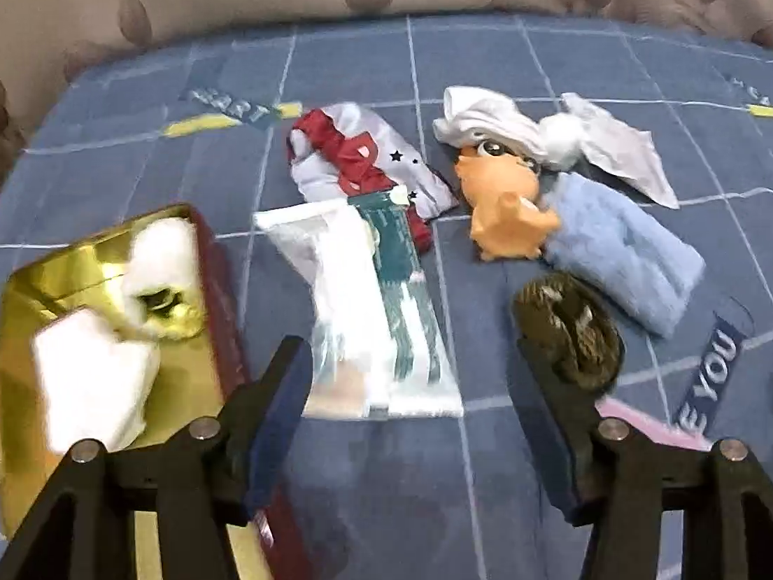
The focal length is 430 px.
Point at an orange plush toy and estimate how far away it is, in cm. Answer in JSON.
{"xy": [499, 179], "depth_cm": 25.3}
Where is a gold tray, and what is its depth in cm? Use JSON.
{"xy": [83, 274], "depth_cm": 24.6}
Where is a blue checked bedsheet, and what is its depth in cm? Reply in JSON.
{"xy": [436, 542], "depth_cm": 17.2}
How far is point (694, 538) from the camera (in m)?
0.052
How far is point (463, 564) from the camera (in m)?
0.163
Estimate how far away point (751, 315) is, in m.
0.230
